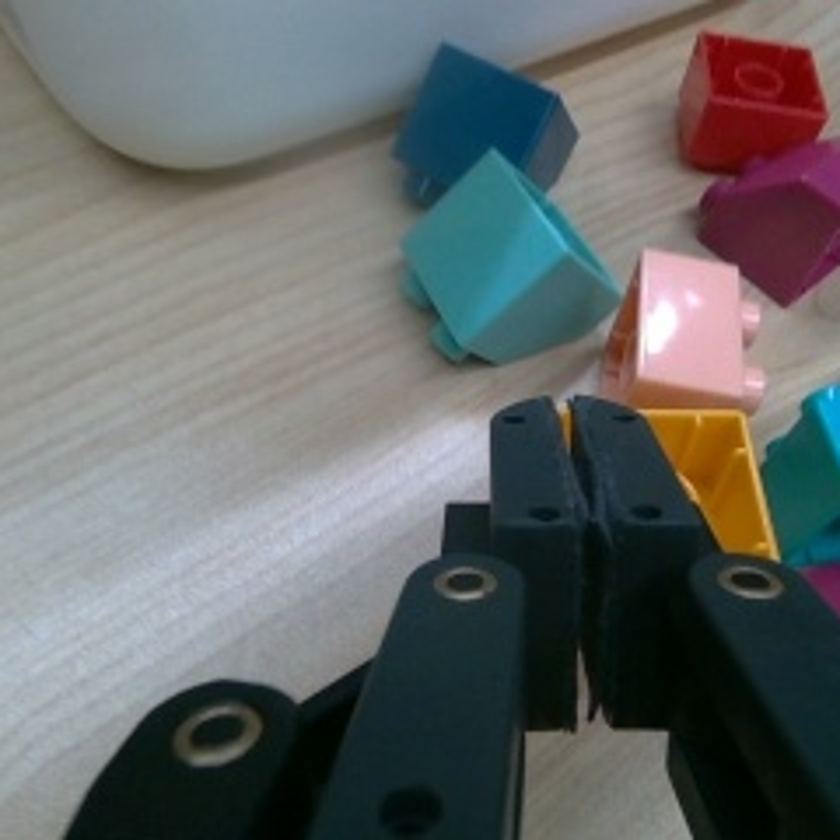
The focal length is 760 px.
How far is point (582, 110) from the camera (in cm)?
21.8
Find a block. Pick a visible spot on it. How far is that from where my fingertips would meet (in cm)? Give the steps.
Where the fingertips would meet: at (552, 471), depth ~ 11.4 cm
Block: at (519, 288), depth ~ 14.7 cm
Forward = object depth - fingertip depth = 14.7 - 11.4 = 3.3 cm
Right of the fingertips ~ -0.3 cm
Down from the fingertips ~ -3.3 cm
Distance = sqrt(forward**2 + right**2 + down**2) = sqrt(3.3**2 + (-0.3)**2 + (-3.3)**2) = 4.7 cm
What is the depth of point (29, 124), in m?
0.189
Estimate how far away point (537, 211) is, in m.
0.148
